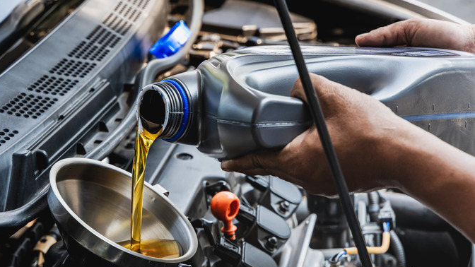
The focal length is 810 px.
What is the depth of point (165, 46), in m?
0.898
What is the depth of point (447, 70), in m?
0.690
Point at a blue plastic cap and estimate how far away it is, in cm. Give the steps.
Pixel: (172, 41)
Opposite edges: (153, 55), (187, 27)
Size in the image = √((187 − 153)² + (55 − 27)²) = 44 px
Actual size ≈ 4.9 cm
Distance from the camera = focal length × actual size ÷ size in the image = 810 × 4.9 ÷ 44 = 90.2 cm
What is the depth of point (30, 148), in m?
0.691
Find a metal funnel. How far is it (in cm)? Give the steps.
Pixel: (109, 219)
Opposite edges: (51, 184), (185, 260)
Size in the image = √((185 − 51)² + (260 − 184)²) = 154 px
Actual size ≈ 12.3 cm
Distance from the camera = focal length × actual size ÷ size in the image = 810 × 12.3 ÷ 154 = 64.7 cm
